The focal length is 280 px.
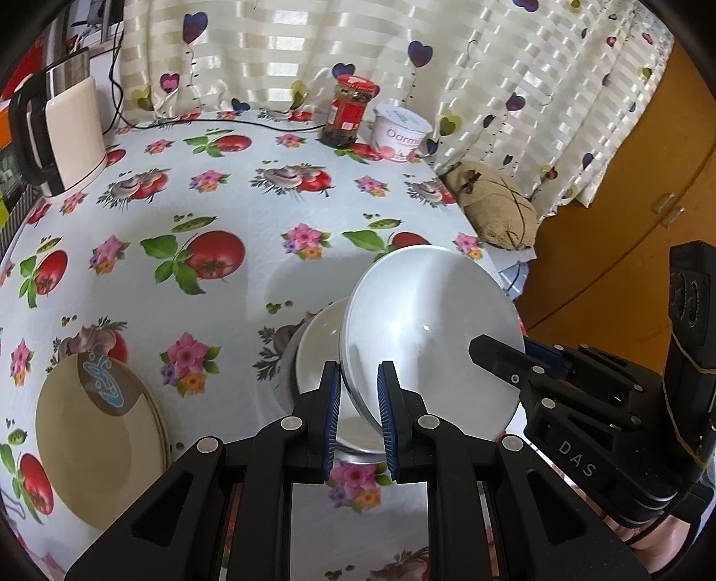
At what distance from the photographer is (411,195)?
0.422m

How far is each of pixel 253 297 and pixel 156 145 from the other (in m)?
0.375

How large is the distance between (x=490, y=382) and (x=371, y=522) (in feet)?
0.508

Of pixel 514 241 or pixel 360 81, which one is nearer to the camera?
pixel 360 81

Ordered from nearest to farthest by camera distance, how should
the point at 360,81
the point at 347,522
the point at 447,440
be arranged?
the point at 447,440 < the point at 347,522 < the point at 360,81

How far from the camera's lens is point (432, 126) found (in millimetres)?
486

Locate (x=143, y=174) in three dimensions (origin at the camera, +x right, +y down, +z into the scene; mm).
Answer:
(-320, -190, 289)

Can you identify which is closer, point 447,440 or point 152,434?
point 447,440

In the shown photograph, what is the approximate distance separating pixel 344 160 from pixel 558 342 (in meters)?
0.968

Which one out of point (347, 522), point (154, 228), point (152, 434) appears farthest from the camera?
point (154, 228)

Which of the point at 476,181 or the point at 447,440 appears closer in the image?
the point at 447,440

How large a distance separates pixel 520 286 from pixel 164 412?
848mm

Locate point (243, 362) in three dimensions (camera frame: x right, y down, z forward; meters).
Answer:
(-0.096, 0.053, 0.217)

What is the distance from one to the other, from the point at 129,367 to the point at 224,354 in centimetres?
9.6

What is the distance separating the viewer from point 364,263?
313 mm

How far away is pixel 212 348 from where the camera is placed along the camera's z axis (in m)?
0.214

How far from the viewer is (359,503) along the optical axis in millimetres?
183

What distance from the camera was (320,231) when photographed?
12.60 inches

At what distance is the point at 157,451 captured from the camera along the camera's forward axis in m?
0.132

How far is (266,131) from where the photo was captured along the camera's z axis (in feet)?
1.381

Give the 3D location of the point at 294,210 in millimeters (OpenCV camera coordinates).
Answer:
(-77, -113, 327)

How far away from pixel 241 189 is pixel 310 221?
4.27 inches

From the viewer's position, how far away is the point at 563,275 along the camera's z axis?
79.2 cm
